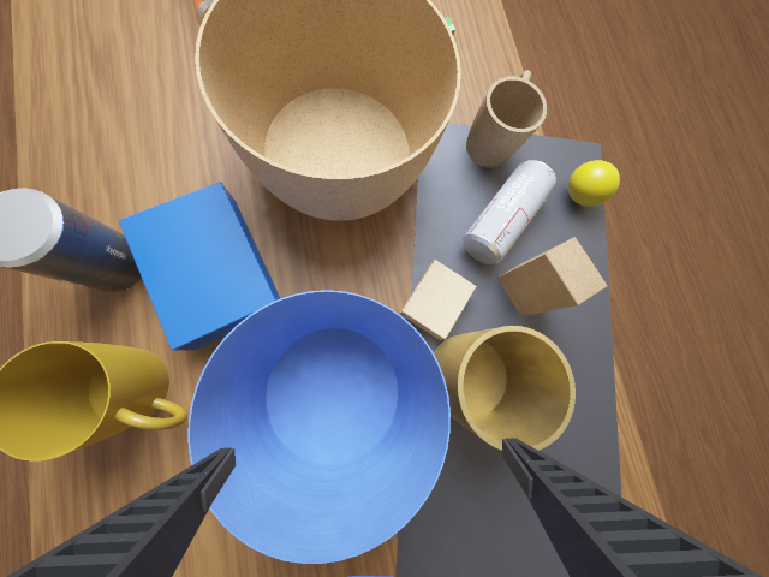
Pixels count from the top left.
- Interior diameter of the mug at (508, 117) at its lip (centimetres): 6.3cm
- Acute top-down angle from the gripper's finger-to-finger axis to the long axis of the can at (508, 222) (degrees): 50°
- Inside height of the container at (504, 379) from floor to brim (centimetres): 11.5cm
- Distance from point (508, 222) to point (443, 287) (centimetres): 10.4cm
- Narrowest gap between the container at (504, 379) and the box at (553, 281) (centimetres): 5.0cm
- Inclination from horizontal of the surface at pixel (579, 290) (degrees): 0°
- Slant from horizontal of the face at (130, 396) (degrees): 88°
